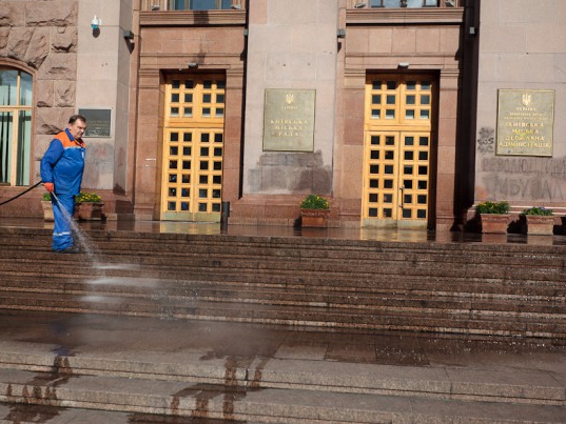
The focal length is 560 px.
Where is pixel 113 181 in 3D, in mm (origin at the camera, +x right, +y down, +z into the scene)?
(-4389, -790, 14294)

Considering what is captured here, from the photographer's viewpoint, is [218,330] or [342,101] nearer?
[218,330]

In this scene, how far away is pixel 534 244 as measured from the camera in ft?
28.1

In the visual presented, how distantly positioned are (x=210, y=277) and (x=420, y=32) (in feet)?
33.7

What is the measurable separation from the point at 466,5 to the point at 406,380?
12.7 metres

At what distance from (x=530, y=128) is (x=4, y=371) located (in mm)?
12442

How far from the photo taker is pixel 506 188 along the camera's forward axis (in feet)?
43.7

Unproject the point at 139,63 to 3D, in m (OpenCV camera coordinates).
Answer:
(-3.99, -4.14, 15.37)

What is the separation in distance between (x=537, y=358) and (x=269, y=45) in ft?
36.0

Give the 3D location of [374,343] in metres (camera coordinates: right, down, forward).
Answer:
(0.89, 1.27, 5.39)

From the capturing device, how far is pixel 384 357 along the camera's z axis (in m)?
4.85

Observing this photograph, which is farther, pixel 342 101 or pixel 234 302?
pixel 342 101

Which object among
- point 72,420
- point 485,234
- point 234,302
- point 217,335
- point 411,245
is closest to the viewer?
point 72,420

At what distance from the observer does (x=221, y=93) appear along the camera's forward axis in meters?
15.6

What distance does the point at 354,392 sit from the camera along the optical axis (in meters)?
4.16

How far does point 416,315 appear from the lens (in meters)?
6.19

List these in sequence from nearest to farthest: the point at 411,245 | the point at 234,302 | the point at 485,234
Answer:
the point at 234,302 → the point at 411,245 → the point at 485,234

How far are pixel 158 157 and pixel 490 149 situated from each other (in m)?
8.74

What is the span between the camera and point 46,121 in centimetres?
1468

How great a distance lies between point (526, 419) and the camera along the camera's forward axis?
3.73m

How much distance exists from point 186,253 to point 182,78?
8.83m

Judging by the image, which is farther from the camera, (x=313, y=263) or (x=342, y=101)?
(x=342, y=101)

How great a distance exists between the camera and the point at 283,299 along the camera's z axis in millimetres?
6561
